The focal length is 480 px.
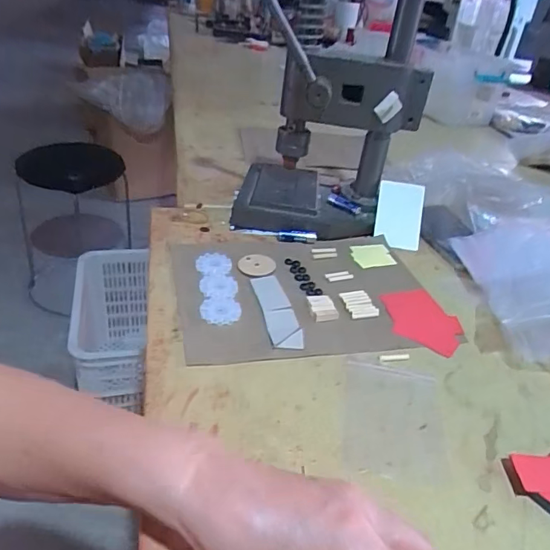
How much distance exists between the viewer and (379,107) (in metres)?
0.603

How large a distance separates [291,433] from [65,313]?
147.1 cm

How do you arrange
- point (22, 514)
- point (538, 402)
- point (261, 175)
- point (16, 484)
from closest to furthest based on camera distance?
1. point (16, 484)
2. point (538, 402)
3. point (261, 175)
4. point (22, 514)

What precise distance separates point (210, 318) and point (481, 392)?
25.5 cm

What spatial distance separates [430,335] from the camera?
1.587ft

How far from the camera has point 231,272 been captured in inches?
21.13

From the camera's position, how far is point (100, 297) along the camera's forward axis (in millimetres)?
1420

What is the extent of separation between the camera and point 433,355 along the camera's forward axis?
46.3 cm

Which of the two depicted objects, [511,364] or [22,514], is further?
[22,514]

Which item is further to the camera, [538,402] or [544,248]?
[544,248]

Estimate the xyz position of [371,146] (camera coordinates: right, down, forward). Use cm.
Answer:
(12.6, -16.8, 63.3)

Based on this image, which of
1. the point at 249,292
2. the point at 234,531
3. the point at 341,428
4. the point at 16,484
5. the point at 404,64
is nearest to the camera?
the point at 234,531

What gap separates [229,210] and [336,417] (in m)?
0.359

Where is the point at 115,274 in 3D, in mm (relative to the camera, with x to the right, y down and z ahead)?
(-450, -3, 1367)

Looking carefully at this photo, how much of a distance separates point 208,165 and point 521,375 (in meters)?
0.566

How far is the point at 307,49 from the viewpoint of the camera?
1.970 ft

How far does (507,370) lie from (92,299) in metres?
1.219

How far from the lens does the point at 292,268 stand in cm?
55.9

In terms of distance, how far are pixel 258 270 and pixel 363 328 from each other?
0.444 feet

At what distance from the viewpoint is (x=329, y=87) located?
581 mm

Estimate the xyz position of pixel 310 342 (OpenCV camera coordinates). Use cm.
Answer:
(3.3, 6.4, 45.6)

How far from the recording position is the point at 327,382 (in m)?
0.418

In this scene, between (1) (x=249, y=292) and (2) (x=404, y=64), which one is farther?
(2) (x=404, y=64)
